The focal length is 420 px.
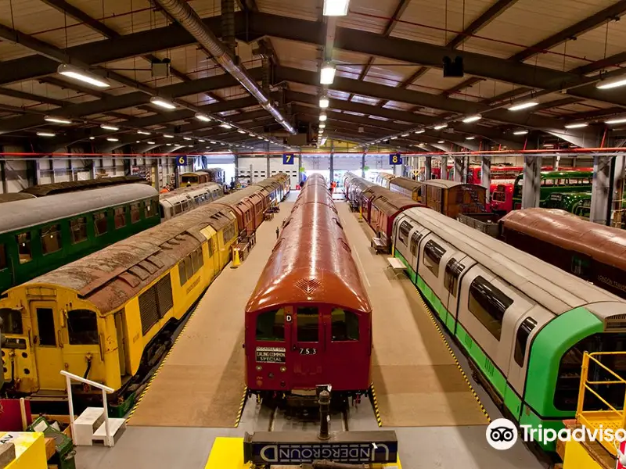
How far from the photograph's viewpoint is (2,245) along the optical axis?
9199mm

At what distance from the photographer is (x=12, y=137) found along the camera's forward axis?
23887 millimetres

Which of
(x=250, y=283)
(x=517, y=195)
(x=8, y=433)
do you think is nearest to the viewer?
(x=8, y=433)

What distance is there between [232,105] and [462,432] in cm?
1967

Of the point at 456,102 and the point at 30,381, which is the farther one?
the point at 456,102

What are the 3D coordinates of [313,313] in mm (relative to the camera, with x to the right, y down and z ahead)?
(5, 1275, 6778)

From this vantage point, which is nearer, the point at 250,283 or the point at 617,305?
the point at 617,305

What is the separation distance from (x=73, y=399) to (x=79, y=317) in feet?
4.90

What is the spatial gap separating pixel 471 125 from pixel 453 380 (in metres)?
20.9

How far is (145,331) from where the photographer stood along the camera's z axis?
8.12 m

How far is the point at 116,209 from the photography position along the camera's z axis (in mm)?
15283

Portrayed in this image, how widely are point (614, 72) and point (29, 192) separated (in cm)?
1670

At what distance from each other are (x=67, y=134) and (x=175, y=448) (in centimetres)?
2461

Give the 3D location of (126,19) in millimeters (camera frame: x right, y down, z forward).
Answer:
(-4509, -5188, 10170)

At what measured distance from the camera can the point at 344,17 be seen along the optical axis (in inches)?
407

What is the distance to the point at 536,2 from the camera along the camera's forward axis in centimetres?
840

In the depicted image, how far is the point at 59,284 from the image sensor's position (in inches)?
258

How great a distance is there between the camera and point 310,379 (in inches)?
266

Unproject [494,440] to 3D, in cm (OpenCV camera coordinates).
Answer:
(282, 321, 659)

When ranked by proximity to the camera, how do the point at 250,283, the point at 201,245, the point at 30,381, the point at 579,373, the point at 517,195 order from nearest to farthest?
the point at 579,373, the point at 30,381, the point at 201,245, the point at 250,283, the point at 517,195

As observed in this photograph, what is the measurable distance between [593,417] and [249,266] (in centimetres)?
1303

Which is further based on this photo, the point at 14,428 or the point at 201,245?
the point at 201,245

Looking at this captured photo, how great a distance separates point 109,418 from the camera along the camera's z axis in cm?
689
